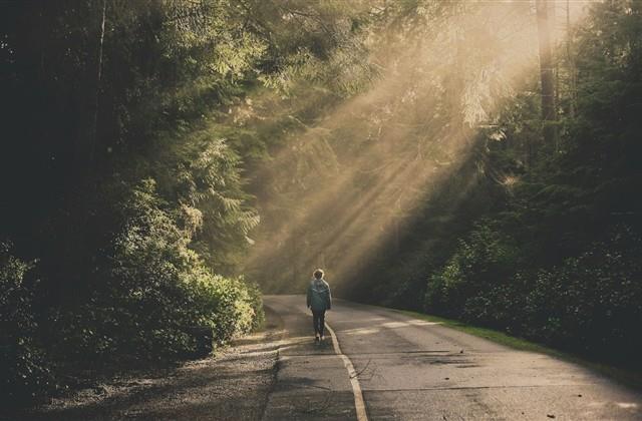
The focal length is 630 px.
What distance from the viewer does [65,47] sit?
12.3 meters

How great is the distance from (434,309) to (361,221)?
18318 millimetres

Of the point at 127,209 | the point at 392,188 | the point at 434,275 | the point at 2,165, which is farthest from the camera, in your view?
the point at 392,188

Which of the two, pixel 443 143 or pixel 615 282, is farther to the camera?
pixel 443 143

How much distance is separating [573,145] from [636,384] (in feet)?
31.6

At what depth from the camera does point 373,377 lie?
1134 centimetres

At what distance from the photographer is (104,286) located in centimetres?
1416

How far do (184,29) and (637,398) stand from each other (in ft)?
31.2

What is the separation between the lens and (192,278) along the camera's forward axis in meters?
16.9

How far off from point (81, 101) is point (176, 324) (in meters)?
5.44

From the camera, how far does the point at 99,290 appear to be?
46.1ft

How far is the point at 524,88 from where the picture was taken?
33.3 metres

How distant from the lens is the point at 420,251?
119 ft

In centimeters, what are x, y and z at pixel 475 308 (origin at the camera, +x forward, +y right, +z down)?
(2256, 559, 353)

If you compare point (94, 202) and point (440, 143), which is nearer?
point (94, 202)

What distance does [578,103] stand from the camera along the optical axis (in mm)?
18109

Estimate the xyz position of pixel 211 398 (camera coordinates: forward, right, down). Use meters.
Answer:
(10.16, -1.79, 3.06)

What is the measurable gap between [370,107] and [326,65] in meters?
20.5

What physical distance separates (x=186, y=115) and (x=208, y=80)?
4.53ft

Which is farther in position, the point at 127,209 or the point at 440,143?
the point at 440,143

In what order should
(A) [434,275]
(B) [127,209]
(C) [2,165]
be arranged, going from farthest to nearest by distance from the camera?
(A) [434,275], (B) [127,209], (C) [2,165]

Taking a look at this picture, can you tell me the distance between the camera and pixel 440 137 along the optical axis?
31.9 meters

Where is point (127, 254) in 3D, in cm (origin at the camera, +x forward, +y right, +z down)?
(1523, -470, 106)
